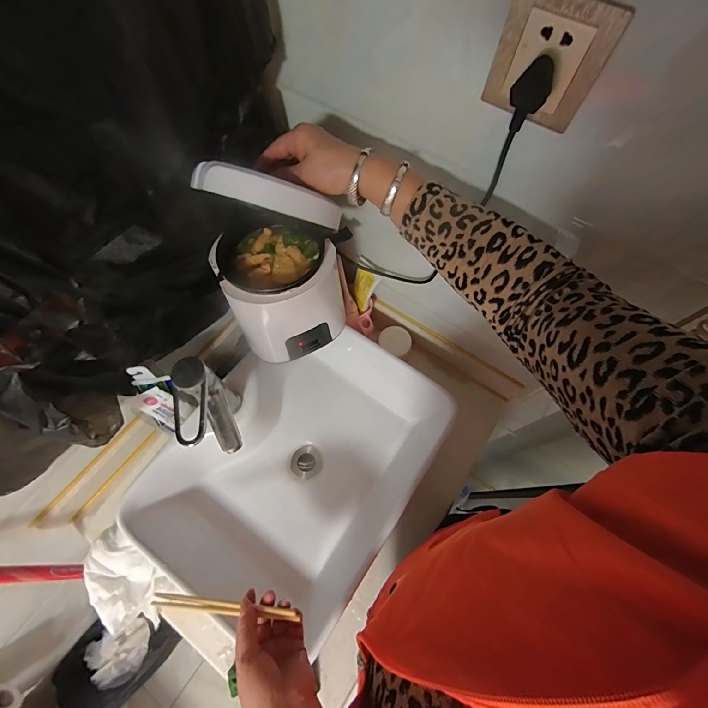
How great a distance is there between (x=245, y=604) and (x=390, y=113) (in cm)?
56.7

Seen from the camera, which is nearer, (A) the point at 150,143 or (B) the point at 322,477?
(A) the point at 150,143

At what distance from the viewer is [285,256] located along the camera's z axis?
1.613 feet

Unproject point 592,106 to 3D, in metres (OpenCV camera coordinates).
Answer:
(0.194, -0.201, 0.283)

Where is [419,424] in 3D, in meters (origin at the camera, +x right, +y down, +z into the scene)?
(0.118, 0.128, 0.627)

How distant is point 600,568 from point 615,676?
40mm

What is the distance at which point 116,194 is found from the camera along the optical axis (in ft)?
1.145

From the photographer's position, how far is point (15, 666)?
29.26 inches

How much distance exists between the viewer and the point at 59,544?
714 millimetres

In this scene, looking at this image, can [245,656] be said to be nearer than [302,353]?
Yes

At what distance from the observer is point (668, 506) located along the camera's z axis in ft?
0.533

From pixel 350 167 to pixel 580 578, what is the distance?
14.68 inches

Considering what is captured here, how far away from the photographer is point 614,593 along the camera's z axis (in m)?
0.162

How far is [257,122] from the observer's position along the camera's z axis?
1.426 ft

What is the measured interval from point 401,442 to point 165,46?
589 mm

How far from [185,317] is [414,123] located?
1.308ft

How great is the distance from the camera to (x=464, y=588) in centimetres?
21.6

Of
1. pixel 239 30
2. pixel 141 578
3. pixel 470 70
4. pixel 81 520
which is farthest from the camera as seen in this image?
pixel 81 520

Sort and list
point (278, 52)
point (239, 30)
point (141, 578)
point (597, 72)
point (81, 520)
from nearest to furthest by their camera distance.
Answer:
point (597, 72)
point (239, 30)
point (278, 52)
point (141, 578)
point (81, 520)

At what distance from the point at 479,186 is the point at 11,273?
465 millimetres

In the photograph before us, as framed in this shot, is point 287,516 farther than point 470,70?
Yes

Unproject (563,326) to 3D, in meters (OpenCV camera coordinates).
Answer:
(0.169, -0.023, 0.281)

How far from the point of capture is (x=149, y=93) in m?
0.316
